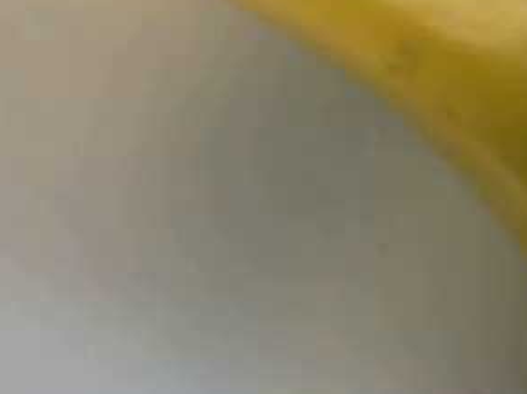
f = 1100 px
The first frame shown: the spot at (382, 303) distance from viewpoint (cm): 12.5
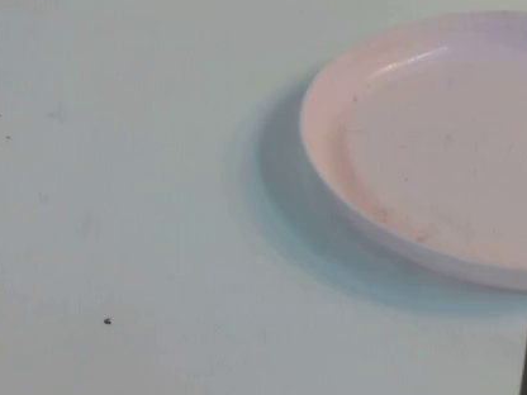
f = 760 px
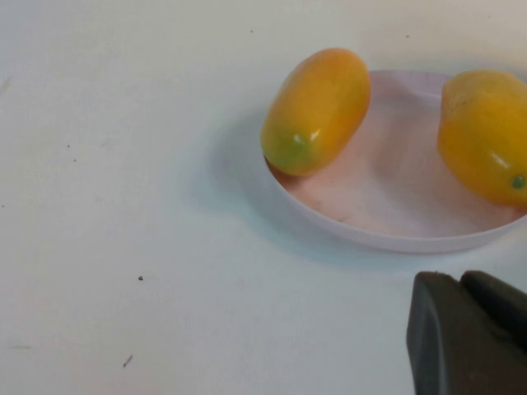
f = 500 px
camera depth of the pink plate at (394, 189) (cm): 31.0
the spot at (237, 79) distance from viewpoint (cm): 43.7
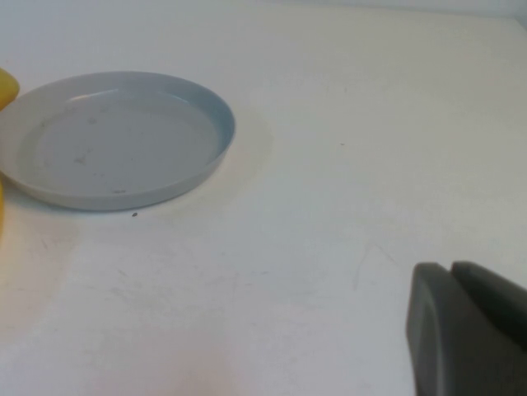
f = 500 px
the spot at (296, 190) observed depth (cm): 38.7
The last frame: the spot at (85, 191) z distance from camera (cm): 36.3
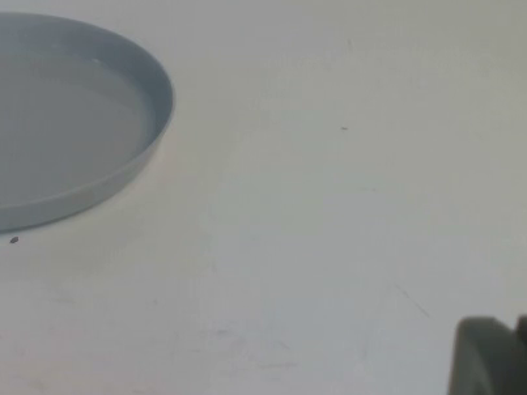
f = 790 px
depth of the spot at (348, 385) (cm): 30.0
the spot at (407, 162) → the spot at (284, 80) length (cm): 10.2
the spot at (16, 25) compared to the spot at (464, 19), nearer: spot at (16, 25)
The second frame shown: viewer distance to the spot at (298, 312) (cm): 27.3
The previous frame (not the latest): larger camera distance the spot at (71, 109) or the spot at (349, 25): spot at (349, 25)
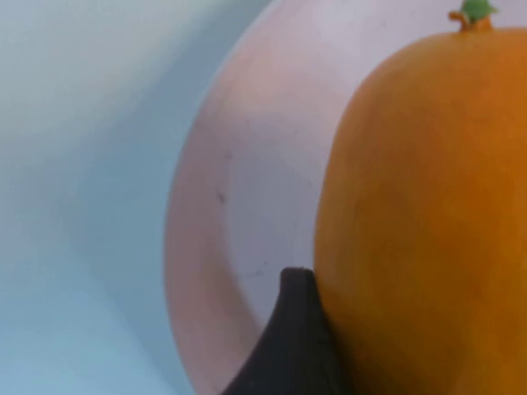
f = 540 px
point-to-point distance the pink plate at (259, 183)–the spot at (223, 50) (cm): 3.9
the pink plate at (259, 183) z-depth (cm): 15.7
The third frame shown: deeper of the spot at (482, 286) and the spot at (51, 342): spot at (51, 342)
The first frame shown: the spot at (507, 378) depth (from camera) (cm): 12.7
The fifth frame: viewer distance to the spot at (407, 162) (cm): 42.8
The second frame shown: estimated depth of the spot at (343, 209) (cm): 29.4
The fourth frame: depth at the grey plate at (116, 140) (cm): 41.4
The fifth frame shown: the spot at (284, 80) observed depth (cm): 48.8
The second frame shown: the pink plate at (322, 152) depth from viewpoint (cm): 32.4
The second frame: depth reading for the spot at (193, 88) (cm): 39.1
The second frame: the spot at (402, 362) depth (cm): 25.2
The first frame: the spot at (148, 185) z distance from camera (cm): 12.1
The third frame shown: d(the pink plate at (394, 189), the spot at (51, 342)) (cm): 21.3
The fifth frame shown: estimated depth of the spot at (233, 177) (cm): 40.1
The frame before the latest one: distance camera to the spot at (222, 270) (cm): 34.4
